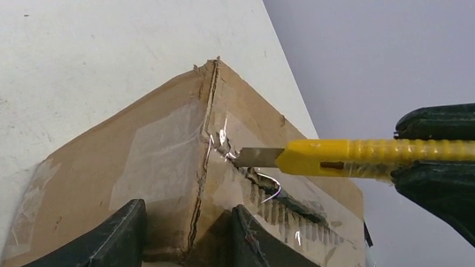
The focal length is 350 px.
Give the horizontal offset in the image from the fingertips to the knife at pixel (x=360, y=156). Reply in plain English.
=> Should be 6.3 centimeters right.
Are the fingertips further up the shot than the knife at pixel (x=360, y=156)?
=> No.
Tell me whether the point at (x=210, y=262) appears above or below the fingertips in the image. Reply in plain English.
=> In the image, the point at (x=210, y=262) is below the fingertips.
